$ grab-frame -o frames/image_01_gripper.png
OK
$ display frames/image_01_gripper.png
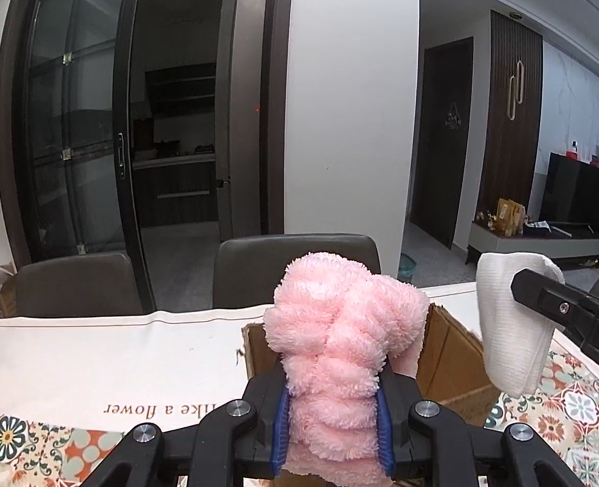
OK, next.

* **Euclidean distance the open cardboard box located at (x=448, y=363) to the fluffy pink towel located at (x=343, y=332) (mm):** 312
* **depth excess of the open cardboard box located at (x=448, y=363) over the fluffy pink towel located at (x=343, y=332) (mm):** 239
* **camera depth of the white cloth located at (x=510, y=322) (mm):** 140
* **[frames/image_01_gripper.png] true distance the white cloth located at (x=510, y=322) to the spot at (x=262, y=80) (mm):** 1379
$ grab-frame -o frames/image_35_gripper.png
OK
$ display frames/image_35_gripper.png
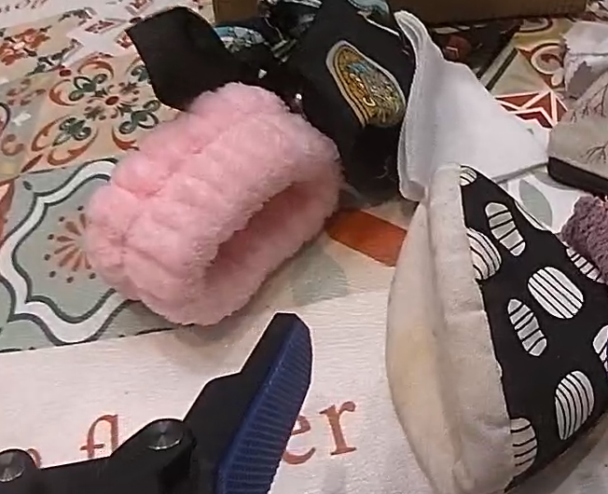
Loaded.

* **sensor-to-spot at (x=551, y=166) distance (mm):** 219
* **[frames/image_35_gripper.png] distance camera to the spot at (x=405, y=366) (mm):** 154
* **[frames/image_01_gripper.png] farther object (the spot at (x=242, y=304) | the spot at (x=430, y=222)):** spot at (x=430, y=222)
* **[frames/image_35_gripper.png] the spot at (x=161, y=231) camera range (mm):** 169
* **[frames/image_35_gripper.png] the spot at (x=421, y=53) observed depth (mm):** 207
